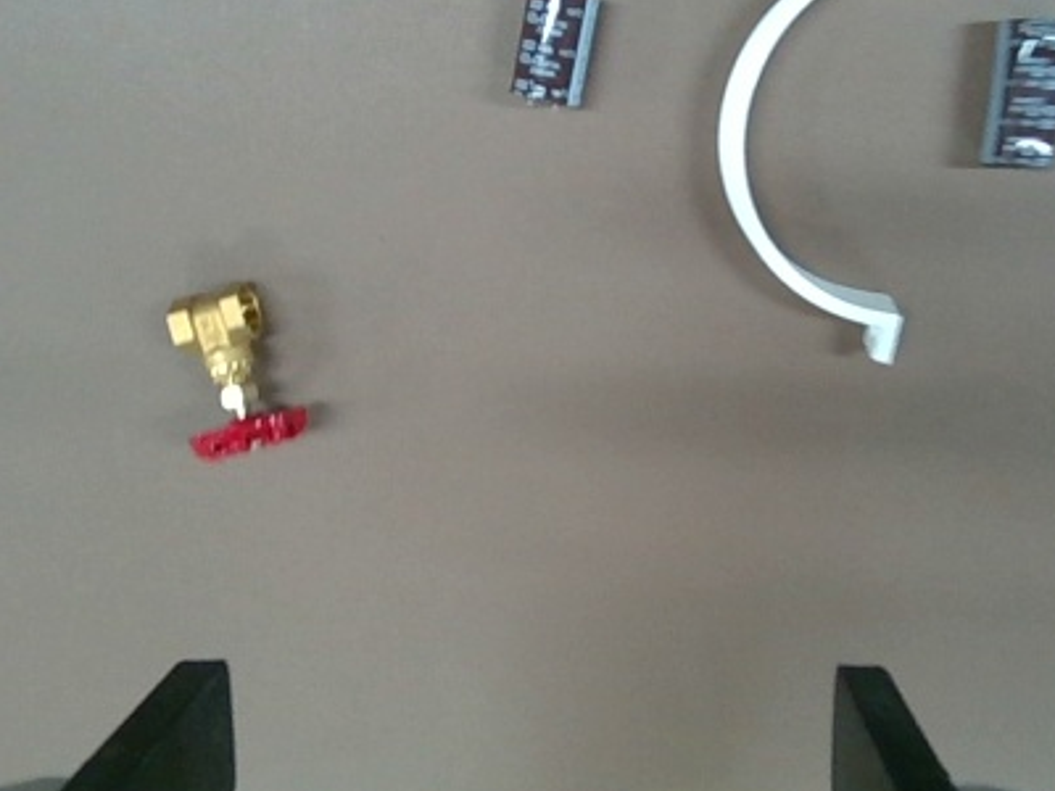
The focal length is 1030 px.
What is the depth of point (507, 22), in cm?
44.0
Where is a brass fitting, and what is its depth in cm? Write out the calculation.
Pixel: (222, 322)
Endpoints: (209, 294), (240, 416)
Size in pixels = sqrt((240 - 209)**2 + (416 - 294)**2) = 126 px
Actual size ~ 5.7 cm
Depth = focal length * actual size / size in pixels = 1030 * 5.7 / 126 = 46.6 cm
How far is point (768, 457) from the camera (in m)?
0.499
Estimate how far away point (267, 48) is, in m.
0.440
